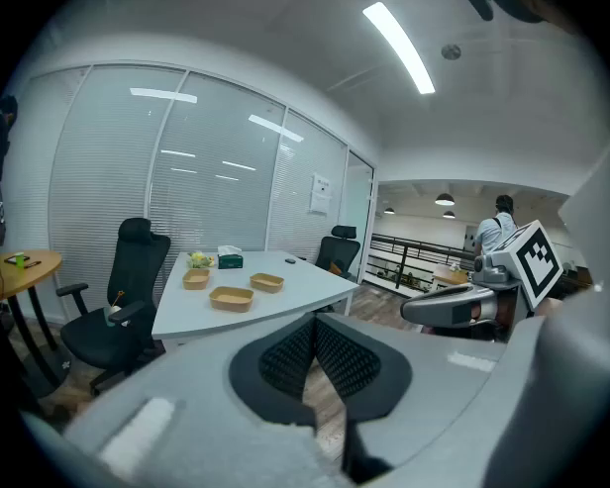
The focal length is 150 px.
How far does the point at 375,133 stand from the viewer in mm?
2474

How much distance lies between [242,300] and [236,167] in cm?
118.5

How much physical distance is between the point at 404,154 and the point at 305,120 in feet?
6.920

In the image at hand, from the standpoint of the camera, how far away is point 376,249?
3.154 m

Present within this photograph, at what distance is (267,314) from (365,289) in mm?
2652

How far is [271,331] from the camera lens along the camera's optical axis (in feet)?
0.264

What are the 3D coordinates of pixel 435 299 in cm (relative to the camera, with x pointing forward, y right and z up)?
(12.3, 13.8, -6.0)

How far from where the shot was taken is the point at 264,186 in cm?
142.1

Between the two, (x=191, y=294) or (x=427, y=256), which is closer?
(x=191, y=294)

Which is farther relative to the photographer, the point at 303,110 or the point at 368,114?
the point at 368,114

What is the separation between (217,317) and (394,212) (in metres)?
4.097

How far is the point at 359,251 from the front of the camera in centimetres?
294.2

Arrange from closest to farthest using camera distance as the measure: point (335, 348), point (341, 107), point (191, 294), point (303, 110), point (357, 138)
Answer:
point (335, 348) < point (191, 294) < point (303, 110) < point (341, 107) < point (357, 138)

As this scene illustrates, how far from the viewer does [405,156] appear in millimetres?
2310

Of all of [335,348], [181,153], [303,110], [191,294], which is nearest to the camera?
[335,348]

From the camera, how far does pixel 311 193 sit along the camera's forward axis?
178.9cm

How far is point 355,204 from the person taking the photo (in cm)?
246.6

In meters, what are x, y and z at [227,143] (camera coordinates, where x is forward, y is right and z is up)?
(1.110, -0.700, 0.900)

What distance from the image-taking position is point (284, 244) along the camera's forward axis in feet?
5.552

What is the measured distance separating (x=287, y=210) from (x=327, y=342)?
162.0 cm

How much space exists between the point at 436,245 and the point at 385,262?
1258 millimetres

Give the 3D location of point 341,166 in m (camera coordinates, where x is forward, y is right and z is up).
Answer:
(2.022, 0.526, 1.139)

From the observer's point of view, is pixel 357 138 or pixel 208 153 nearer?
pixel 208 153
